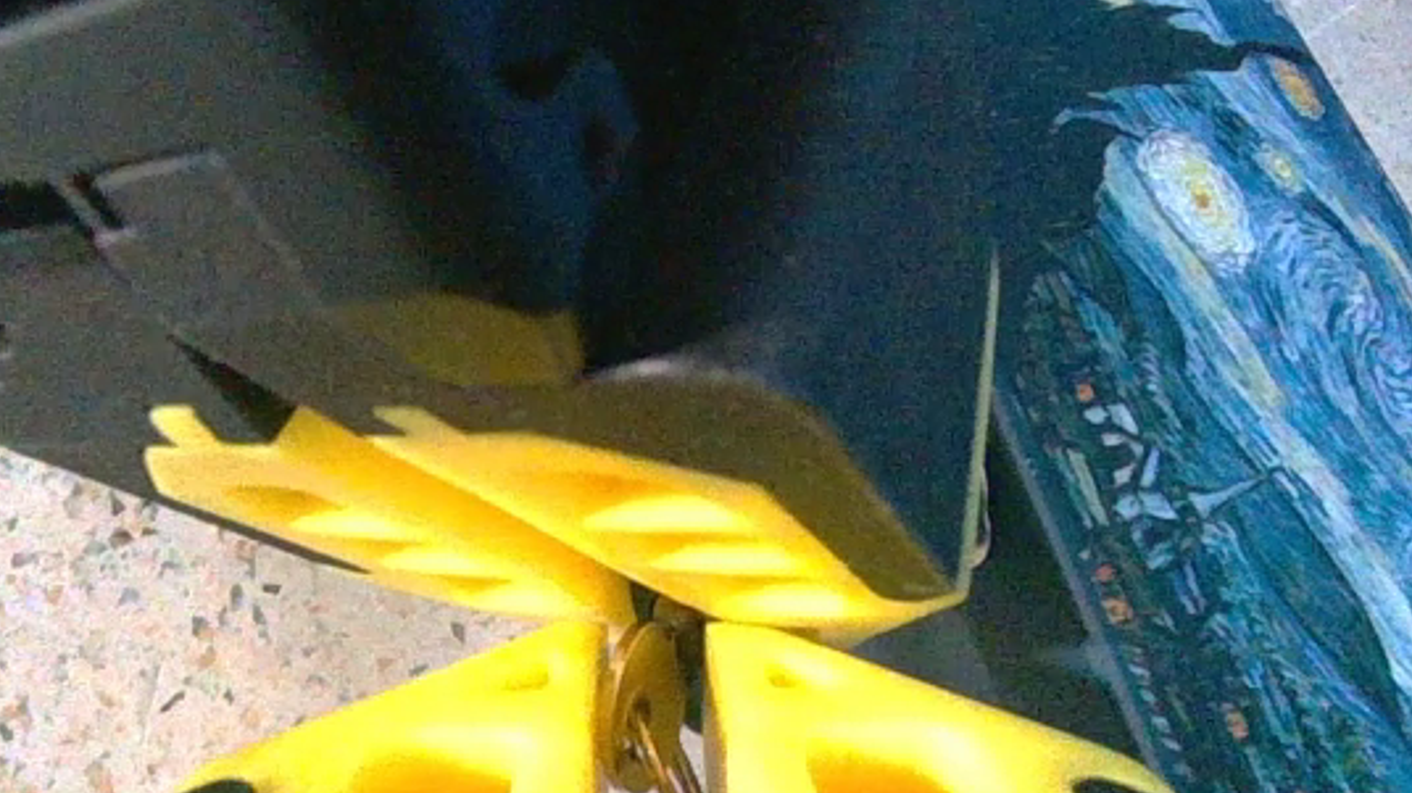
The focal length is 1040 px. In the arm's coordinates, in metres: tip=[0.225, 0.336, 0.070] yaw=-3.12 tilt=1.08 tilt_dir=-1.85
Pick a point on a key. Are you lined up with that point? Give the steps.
Key: at (644, 710)
Going straight down, the gripper lands at: (656, 672)
Gap right in the image ~ -0.004 m
Gap up in the image ~ -0.004 m
Image right, in the arm's axes = (cos(yaw), sin(yaw)) = (cos(-3.12), sin(-3.12)) = (-1.000, -0.022)
Image up, in the arm's axes = (-sin(yaw), cos(yaw)) = (0.022, -1.000)
Move = gap right * image right + gap up * image up = -0.004 * (-1.000, -0.022) + (-0.004) * (0.022, -1.000) = (0.004, 0.004) m
New position = tip + move = (0.225, 0.336) + (0.004, 0.004) = (0.229, 0.340) m
Length of the move = sqrt(0.004**2 + 0.004**2) = 0.006 m
Lined up (within 0.02 m)? 0.006 < 0.02, so yes
